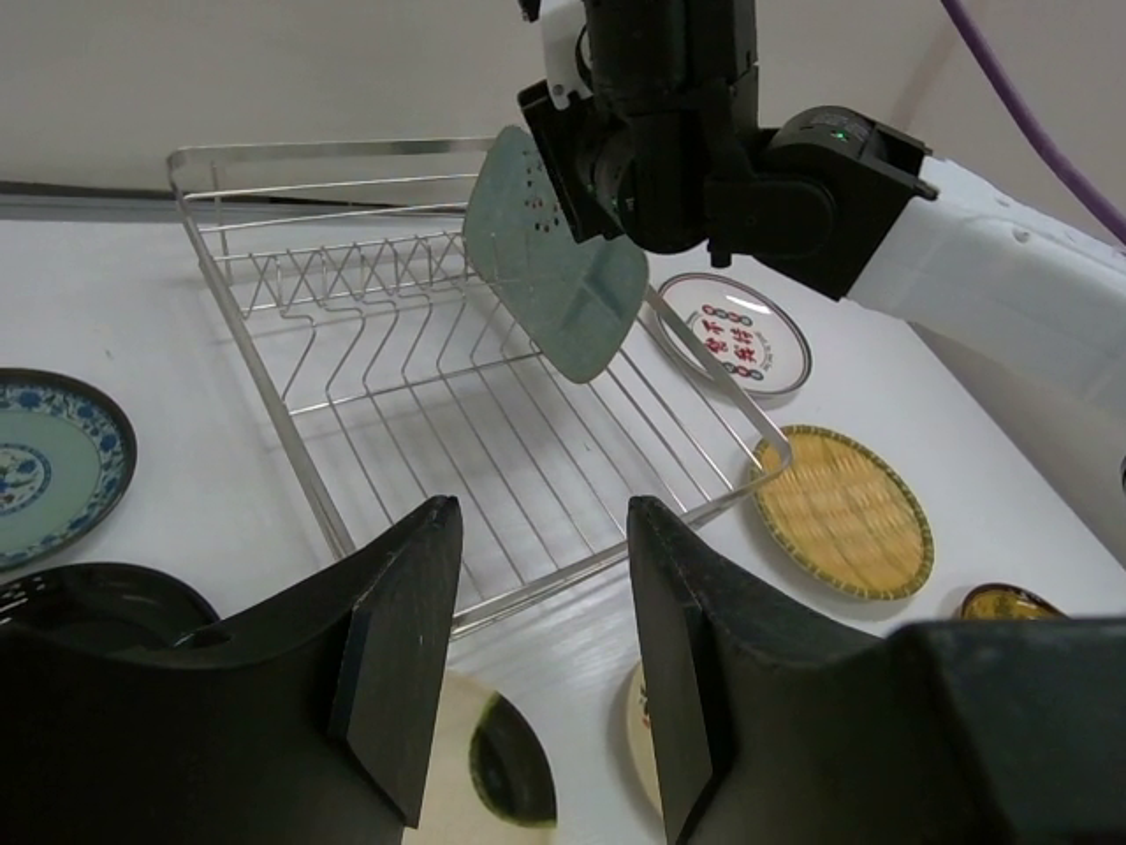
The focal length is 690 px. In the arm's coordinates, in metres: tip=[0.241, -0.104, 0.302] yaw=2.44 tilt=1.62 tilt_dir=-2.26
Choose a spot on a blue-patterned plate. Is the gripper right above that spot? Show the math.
Blue-patterned plate: at (67, 444)
Spot straight below the gripper: (392, 822)
Gap right in the picture ≈ -0.238 m
Gap up in the picture ≈ 0.197 m
Picture right, in the arm's axes = (cos(yaw), sin(yaw)) = (cos(2.44), sin(2.44)) = (-0.764, 0.645)
Picture up, in the arm's axes = (-sin(yaw), cos(yaw)) = (-0.645, -0.764)
Move = gap right * picture right + gap up * picture up = -0.238 * (-0.764, 0.645) + 0.197 * (-0.645, -0.764) = (0.055, -0.304) m
New position = tip + move = (0.241, -0.104) + (0.055, -0.304) = (0.296, -0.408) m
Distance to move = sqrt(0.055^2 + (-0.304)^2) = 0.309 m
Lined up (within 0.02 m)? 0.309 >= 0.02, so no
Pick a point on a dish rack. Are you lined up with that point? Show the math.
Dish rack: at (405, 388)
Spot straight below the gripper: (392, 822)
Gap right in the picture ≈ -0.041 m
Gap up in the picture ≈ 0.309 m
Picture right, in the arm's axes = (cos(yaw), sin(yaw)) = (cos(2.44), sin(2.44)) = (-0.764, 0.645)
Picture up, in the arm's axes = (-sin(yaw), cos(yaw)) = (-0.645, -0.764)
Move = gap right * picture right + gap up * picture up = -0.041 * (-0.764, 0.645) + 0.309 * (-0.645, -0.764) = (-0.168, -0.263) m
New position = tip + move = (0.241, -0.104) + (-0.168, -0.263) = (0.073, -0.367) m
Distance to move = sqrt((-0.168)^2 + (-0.263)^2) = 0.312 m
Lined up (within 0.02 m)? 0.312 >= 0.02, so no
